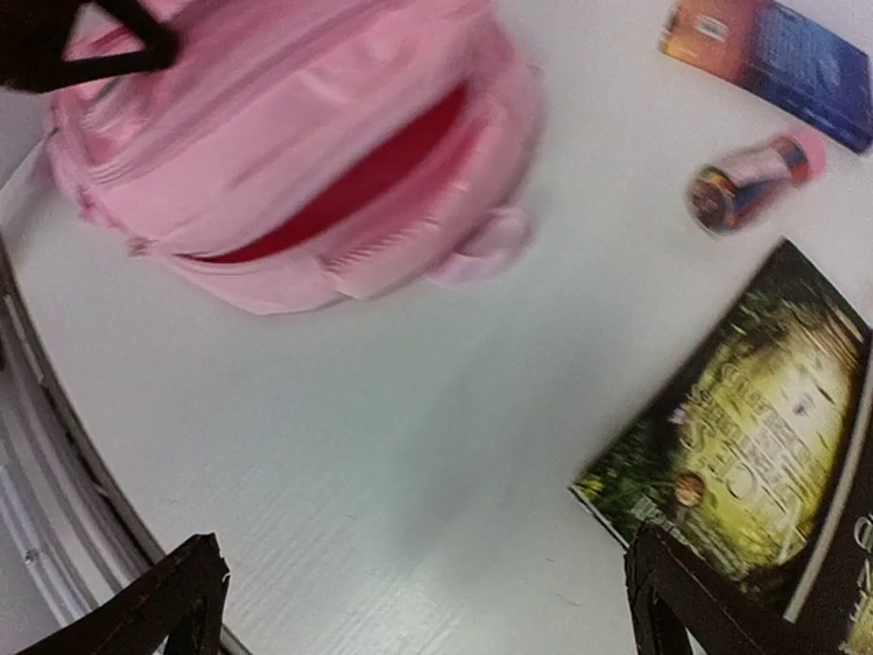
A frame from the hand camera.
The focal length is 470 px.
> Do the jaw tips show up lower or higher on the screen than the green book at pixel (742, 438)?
Lower.
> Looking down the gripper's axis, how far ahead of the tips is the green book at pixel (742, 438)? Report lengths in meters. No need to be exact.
0.10 m.
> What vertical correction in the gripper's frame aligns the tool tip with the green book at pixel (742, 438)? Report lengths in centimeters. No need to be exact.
6 cm down.
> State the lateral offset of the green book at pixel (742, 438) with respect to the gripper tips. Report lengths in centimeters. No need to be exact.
17 cm right.
